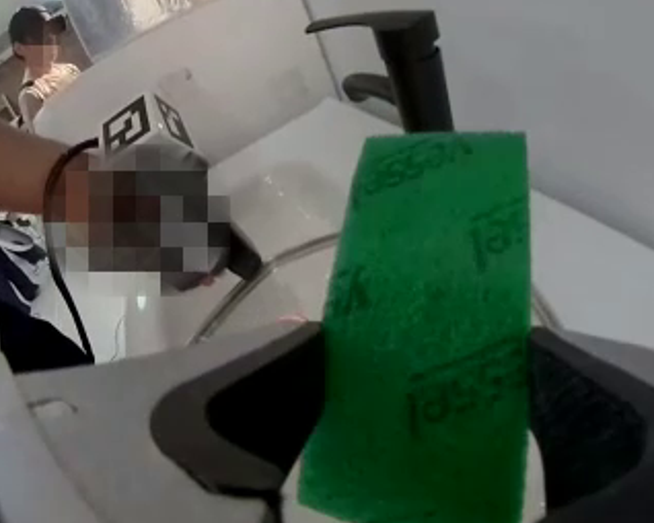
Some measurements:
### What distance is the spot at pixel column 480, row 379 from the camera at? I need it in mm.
86 mm or so.

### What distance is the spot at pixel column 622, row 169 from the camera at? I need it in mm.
154 mm or so.

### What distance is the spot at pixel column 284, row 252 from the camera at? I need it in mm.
320 mm or so.

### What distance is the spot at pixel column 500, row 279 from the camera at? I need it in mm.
88 mm or so.

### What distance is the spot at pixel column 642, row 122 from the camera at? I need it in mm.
117 mm or so.

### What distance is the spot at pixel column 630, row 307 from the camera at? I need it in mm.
152 mm or so.

